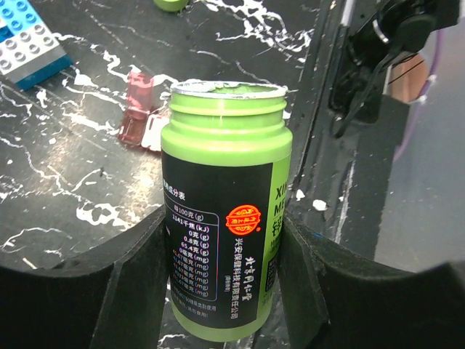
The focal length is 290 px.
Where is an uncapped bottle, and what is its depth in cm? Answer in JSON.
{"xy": [225, 182], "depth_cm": 9.0}
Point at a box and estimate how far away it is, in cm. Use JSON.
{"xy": [138, 109], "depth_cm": 31.7}
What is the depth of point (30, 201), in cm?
30.7
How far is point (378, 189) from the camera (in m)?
0.37
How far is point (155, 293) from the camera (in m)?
0.10
